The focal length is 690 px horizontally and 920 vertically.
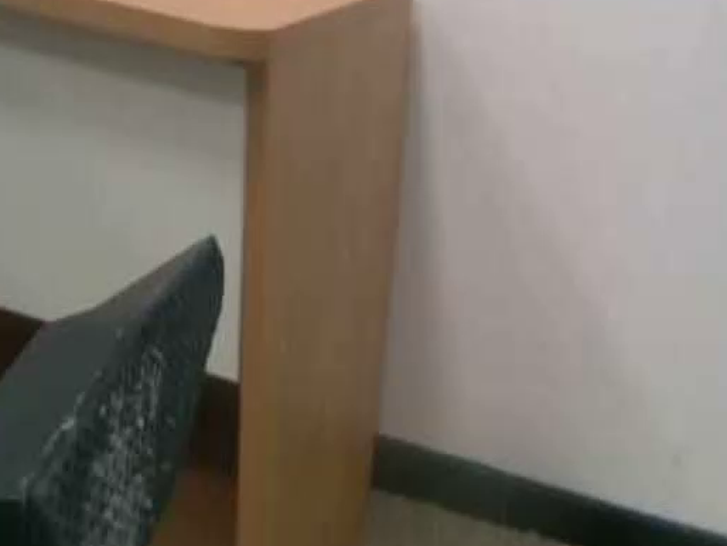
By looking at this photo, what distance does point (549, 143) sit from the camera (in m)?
0.664

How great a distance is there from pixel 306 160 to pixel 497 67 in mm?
284

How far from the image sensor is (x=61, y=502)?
3.20 inches

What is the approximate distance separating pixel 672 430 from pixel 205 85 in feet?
1.855

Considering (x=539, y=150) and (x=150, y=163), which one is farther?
(x=539, y=150)

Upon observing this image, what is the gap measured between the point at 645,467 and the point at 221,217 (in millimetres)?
538

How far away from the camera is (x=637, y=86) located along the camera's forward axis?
625 millimetres

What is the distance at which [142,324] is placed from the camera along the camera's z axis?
0.100 metres

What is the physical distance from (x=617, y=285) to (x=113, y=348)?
0.657 metres

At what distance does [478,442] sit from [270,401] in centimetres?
38.5

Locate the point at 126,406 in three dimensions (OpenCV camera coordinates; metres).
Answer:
(-0.031, 0.013, 0.095)

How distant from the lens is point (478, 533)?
779mm

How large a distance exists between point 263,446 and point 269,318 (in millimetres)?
68

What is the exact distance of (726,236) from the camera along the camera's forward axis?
638mm

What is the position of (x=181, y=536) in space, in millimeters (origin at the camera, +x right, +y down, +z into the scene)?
(-165, 182, 664)

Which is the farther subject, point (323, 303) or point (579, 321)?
point (579, 321)

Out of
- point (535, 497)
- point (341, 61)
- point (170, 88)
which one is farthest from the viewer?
point (535, 497)

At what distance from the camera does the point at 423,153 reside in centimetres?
70.4

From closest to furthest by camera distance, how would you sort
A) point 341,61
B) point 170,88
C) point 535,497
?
point 170,88 → point 341,61 → point 535,497

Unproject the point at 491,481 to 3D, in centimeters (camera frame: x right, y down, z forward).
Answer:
(14.8, 18.0, 78.2)

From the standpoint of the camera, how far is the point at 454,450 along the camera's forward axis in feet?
2.600

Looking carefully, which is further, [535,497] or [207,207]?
[535,497]

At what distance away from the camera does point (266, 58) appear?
14.66 inches
